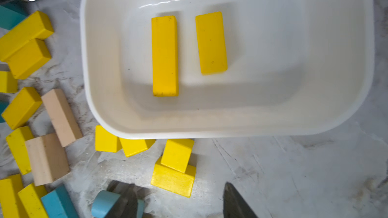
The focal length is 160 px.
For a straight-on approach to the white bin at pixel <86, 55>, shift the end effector 9.3 centimetres to the left and 5.2 centimetres up.
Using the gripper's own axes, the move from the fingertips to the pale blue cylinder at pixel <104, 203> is 9.8 centimetres to the left, 11.5 centimetres down and 6.8 centimetres forward.
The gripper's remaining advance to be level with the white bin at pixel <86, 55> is 9.8 centimetres.
